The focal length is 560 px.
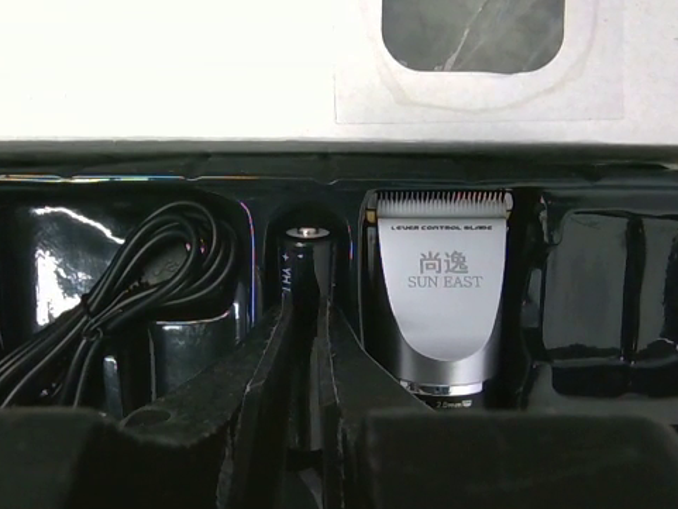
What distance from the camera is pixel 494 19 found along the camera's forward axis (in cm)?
19.0

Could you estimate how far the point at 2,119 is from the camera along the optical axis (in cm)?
13.3

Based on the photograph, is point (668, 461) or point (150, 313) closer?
point (668, 461)

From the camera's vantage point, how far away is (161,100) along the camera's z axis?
134 millimetres

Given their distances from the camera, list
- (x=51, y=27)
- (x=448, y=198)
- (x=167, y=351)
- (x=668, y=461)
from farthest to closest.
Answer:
1. (x=167, y=351)
2. (x=448, y=198)
3. (x=51, y=27)
4. (x=668, y=461)

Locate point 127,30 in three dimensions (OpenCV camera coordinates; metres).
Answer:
(-0.051, -0.055, 0.132)

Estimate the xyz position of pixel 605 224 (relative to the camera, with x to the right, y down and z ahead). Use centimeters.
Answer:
(7.6, -0.9, 16.0)

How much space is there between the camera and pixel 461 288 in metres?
0.162

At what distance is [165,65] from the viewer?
0.437ft

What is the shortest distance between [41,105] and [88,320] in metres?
0.074

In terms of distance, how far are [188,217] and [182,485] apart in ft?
0.444

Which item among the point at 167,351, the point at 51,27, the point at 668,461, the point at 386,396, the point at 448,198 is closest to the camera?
the point at 668,461

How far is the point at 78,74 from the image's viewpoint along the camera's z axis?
0.133 metres

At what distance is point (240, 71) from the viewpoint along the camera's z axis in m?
0.134

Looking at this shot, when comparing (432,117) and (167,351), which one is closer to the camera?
(432,117)

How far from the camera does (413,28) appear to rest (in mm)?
190

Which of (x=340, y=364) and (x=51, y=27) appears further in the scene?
(x=51, y=27)

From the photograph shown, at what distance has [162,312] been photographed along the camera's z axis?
183mm

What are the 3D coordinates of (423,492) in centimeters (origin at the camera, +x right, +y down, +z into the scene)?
(0.5, 1.3, 3.1)

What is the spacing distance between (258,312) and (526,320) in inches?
3.06

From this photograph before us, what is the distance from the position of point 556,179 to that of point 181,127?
0.098 m
